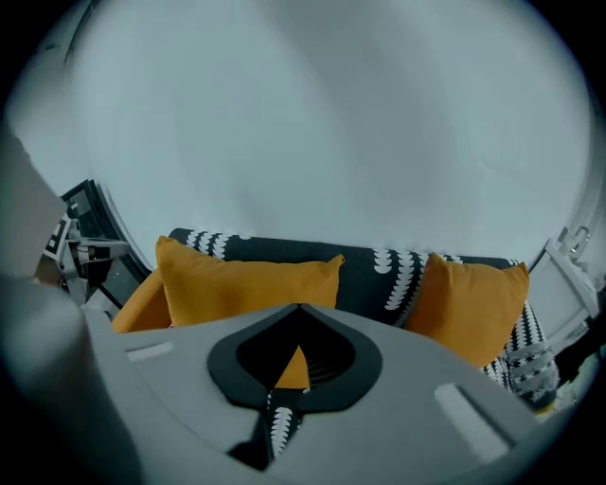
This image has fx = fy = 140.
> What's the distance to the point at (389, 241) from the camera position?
About 36.3 cm
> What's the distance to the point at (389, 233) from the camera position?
About 35.2 cm
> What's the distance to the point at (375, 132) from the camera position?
About 23.1 cm
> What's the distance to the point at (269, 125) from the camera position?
About 25.5 cm
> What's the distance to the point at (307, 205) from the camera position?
About 35.0 cm
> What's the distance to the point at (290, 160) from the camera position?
About 29.5 cm
